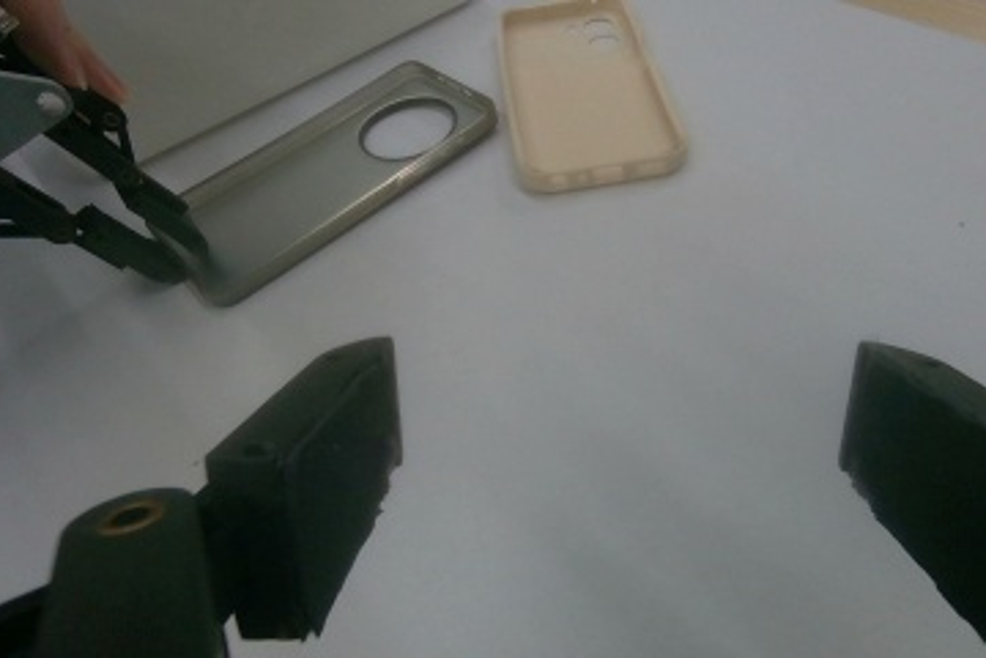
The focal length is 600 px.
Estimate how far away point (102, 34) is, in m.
0.27
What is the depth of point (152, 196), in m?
0.25
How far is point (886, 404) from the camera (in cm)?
8.8
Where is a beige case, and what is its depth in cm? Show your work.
Location: (598, 132)
Opposite edges: (509, 104), (658, 82)
Size in pixels = √((658 - 509)² + (104 - 82)²) = 151 px
Real size ≈ 8.2 cm
Depth = focal length · real size / size in pixels = 600 · 8.2 / 151 = 32.6 cm
